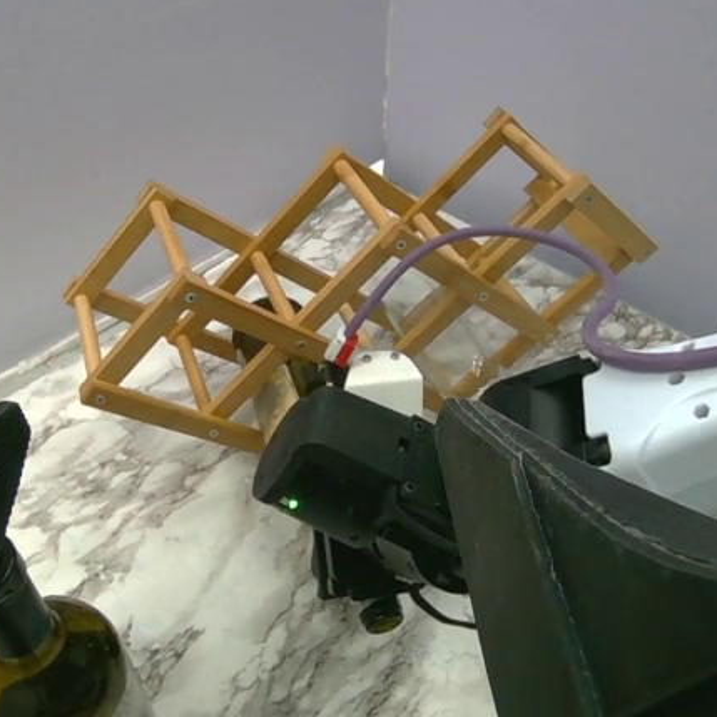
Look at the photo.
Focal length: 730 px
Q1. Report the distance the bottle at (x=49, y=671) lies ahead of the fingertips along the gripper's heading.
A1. The bottle at (x=49, y=671): 0.3 inches.

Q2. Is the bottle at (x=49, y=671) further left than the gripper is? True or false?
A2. true

